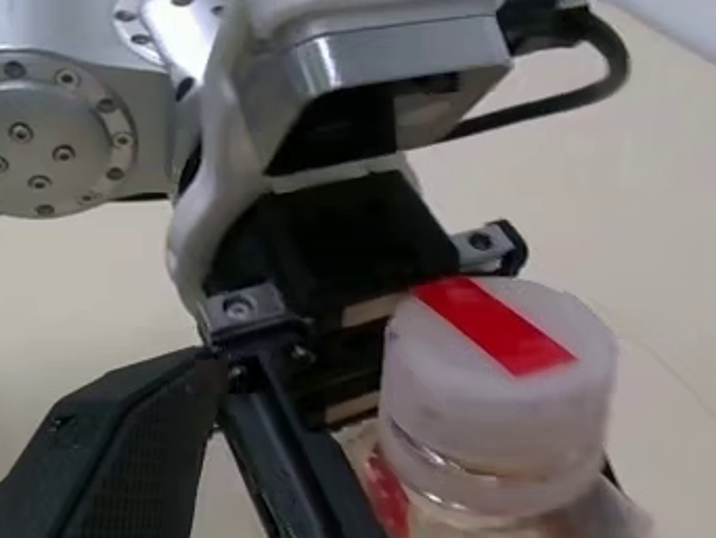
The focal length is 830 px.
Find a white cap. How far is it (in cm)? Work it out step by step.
Location: (493, 440)
Edge pixels: (383, 381), (607, 411)
Size in the image = sqrt((607 - 383)^2 + (411 - 381)^2) = 226 px
Physical size: about 3.9 cm
Depth = focal length * physical size / size in the image = 830 * 3.9 / 226 = 14.3 cm
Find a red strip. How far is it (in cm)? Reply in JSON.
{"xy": [505, 335], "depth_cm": 14.3}
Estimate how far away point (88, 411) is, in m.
0.076
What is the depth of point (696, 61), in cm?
82.8
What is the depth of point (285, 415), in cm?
16.2
